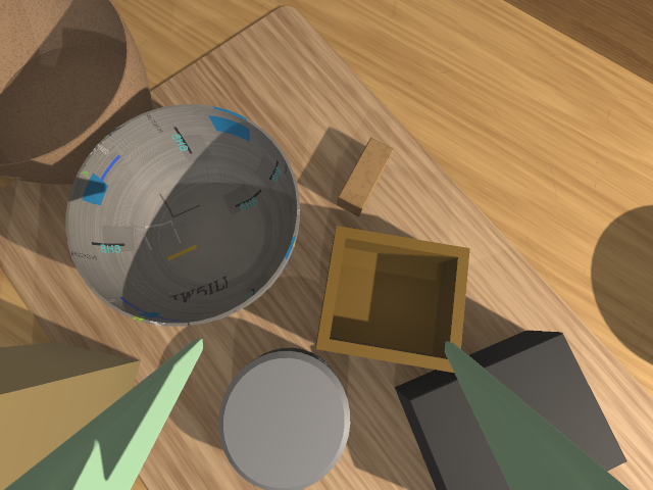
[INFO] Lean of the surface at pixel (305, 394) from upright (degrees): 90
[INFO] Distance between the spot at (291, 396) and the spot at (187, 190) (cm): 17.7
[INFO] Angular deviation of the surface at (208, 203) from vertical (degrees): 90
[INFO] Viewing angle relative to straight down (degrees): 11
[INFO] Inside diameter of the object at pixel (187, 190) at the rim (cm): 13.8
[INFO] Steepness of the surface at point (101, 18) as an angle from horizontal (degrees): 78
